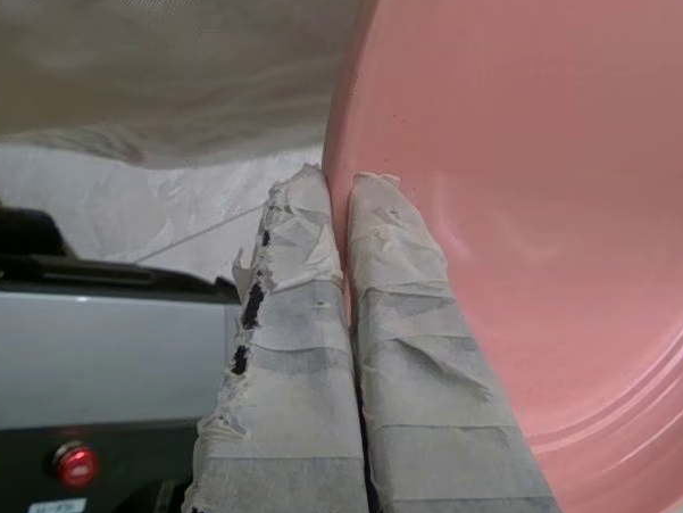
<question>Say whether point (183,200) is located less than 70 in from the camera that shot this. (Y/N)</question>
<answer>Y</answer>
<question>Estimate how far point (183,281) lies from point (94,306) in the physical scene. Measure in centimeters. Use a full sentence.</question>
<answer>The direct distance between point (94,306) and point (183,281) works out to 9.4 cm.</answer>
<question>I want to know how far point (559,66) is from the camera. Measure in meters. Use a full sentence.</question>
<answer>Along the camera's viewing axis, point (559,66) is 0.185 m out.</answer>
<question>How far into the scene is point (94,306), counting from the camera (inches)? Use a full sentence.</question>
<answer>Looking through the camera, point (94,306) is about 18.0 in away.</answer>
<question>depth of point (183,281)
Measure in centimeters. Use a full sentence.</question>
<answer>Point (183,281) sits 54.0 cm from the camera.</answer>
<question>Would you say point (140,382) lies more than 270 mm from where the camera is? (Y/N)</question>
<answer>Y</answer>
